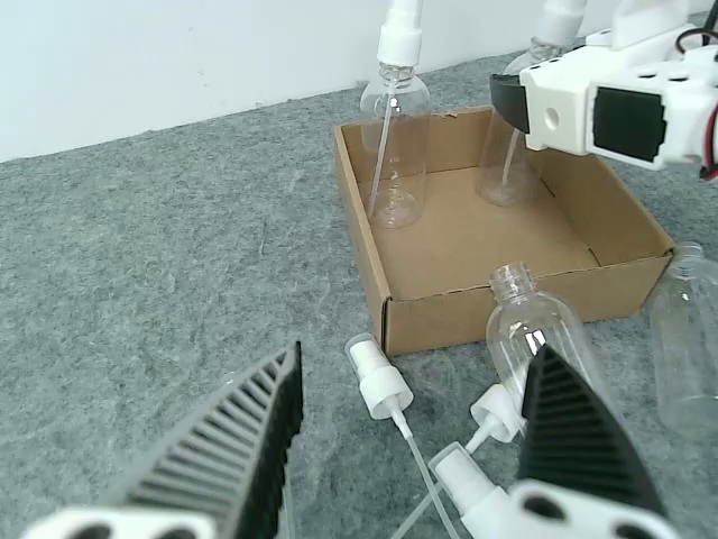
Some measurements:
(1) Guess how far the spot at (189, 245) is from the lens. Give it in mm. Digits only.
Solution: 353
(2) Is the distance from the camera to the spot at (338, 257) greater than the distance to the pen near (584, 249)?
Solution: Not in the image
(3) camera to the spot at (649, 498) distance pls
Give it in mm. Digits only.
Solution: 85
